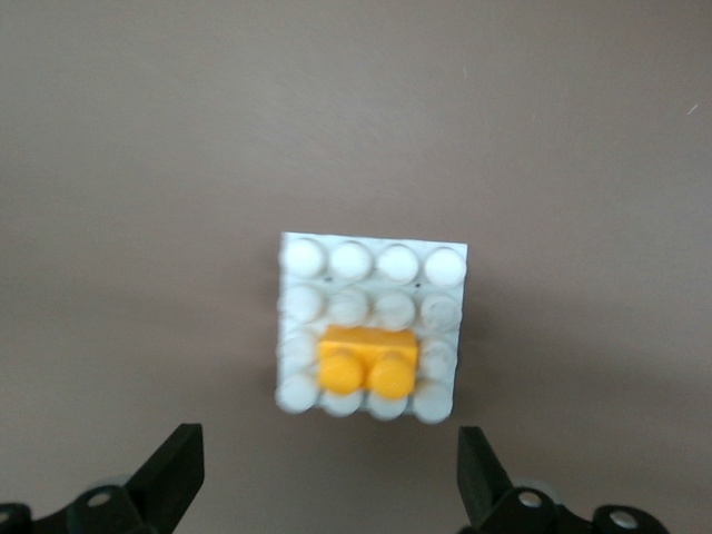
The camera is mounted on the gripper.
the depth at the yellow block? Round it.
About 11 in.

